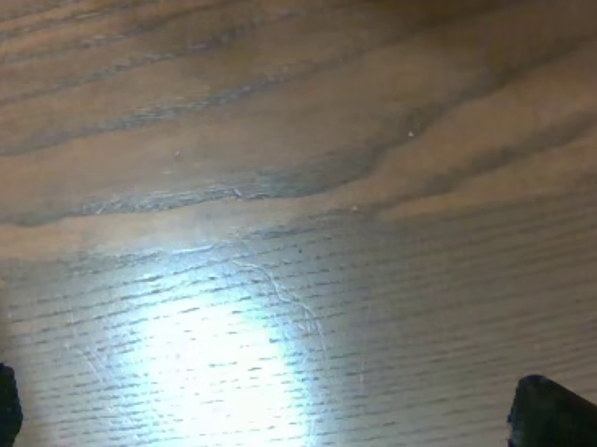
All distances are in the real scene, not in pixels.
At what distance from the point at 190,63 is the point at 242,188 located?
45 millimetres

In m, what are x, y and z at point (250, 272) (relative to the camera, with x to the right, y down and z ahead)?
(-0.018, 0.018, 0.189)

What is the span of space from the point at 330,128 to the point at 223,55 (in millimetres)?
42

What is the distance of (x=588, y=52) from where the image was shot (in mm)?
170

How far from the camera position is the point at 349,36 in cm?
16.7

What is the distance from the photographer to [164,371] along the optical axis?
0.656 ft

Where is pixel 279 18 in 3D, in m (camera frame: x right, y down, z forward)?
(-0.006, -0.065, 0.166)

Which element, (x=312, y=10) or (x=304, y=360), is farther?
(x=304, y=360)

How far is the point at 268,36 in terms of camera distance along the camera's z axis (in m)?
0.167

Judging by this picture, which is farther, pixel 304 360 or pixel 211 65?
pixel 304 360

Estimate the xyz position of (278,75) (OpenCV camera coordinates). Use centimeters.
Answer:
(-0.7, -4.8, 17.0)

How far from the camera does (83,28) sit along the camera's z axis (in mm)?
165

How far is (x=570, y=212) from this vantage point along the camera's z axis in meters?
0.184

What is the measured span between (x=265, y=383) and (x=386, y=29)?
13.3 centimetres

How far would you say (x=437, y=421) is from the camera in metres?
0.206

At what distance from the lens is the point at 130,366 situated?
0.199 metres

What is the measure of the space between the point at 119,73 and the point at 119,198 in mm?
43

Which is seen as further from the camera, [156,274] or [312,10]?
[156,274]

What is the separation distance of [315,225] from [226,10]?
0.077m

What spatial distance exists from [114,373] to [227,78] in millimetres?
120

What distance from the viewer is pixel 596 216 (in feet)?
0.605
